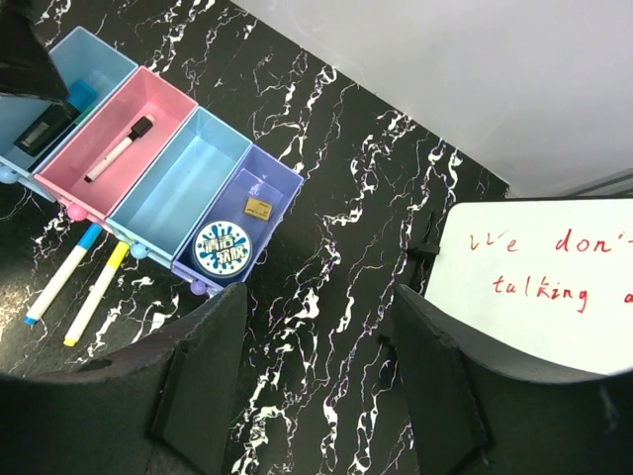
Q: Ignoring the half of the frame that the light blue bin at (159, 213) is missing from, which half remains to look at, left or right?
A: Left
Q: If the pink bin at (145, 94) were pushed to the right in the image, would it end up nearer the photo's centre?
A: Yes
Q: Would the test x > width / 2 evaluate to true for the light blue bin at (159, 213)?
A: No
